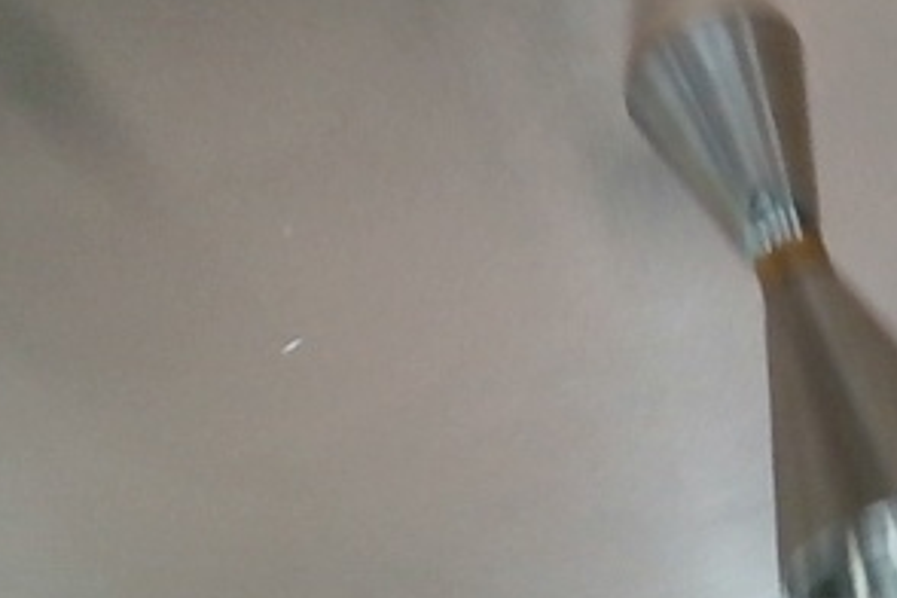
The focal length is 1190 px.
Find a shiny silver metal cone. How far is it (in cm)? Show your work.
Pixel: (718, 86)
Edges: (691, 25), (789, 238)
Size in the image = sqrt((789 - 691)^2 + (238 - 25)^2) = 234 px
Physical size: about 4.9 cm
Distance = focal length * physical size / size in the image = 1190 * 4.9 / 234 = 24.9 cm
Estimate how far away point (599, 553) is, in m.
0.48
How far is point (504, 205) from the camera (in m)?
0.28
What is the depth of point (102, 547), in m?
0.37
